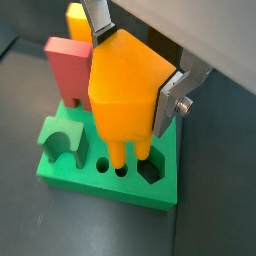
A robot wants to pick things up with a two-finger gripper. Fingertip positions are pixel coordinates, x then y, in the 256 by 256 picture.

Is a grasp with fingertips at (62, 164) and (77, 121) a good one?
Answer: Yes

